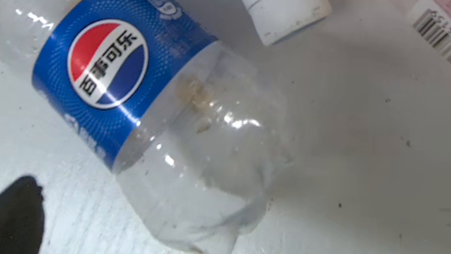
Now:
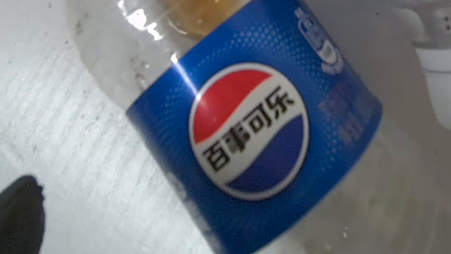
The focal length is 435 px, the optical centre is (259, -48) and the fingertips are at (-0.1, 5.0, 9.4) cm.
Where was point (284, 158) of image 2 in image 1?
[132, 73]
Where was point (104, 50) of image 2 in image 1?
[7, 38]
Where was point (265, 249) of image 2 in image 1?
[128, 137]
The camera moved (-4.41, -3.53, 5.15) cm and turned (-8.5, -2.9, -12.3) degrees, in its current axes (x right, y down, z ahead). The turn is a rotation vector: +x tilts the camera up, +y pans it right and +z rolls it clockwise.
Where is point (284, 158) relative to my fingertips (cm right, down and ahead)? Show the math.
Match in image 1: (132, 73)
Lens distortion: small
Corrected for the turn = (132, 73) rotated by (8.5, 2.9, 12.3) degrees = (143, -21)
Shift in y = -21 - 158 = -179 px
Pixels from centre = -21 - (-48) = 27 px
Depth = (focal length · move down - pixels from centre · move ahead) / shift = (435 · (-3.53) - 27 · 5.15) / (-179) = (-1535.55 - 139.05) / (-179) = -1674.6 / (-179) = 9.4 cm
Right of the camera ≈ 0.5 cm
Down from the camera ≈ 4.2 cm
From the fingertips = (right, down, depth) - fingertips = (0.5, 4.2, 9.4) - (-0.1, 5.0, 9.4) = (0.6, -0.8, 0.0) cm
Between the fingers? yes
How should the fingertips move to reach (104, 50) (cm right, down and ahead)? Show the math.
Match in image 1: (7, 38)
Lens distortion: small
Corrected for the turn = (7, 38) rotated by (8.5, 2.9, 12.3) degrees = (32, -80)
Shift in y = -80 - 50 = -130 px
Pixels from centre = -80 - (-48) = -32 px
Depth = (focal length · move down - pixels from centre · move ahead) / shift = (435 · (-3.53) - (-32) · 5.15) / (-130) = (-1535.55 - (-164.8)) / (-130) = -1370.75 / (-130) = 10.5 cm
Right of the camera ≈ -3.8 cm
Down from the camera ≈ 2.2 cm
From the fingertips = (right, down, depth) - fingertips = (-3.8, 2.2, 10.5) - (-0.1, 5.0, 9.4) = (-3.7, -2.8, 1.1) cm
Between the fingers? no
